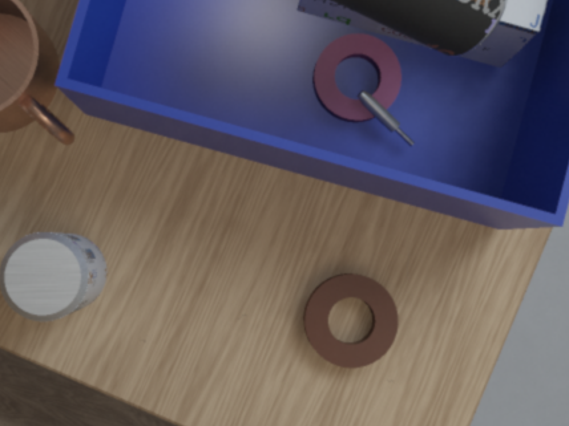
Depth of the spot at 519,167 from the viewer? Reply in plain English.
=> Around 88.7 centimeters.
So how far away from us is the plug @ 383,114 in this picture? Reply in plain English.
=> That's 89.1 centimeters.
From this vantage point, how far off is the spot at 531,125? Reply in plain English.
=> Estimated at 88.6 centimeters.
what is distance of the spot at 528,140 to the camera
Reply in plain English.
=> The depth is 88.2 centimeters.
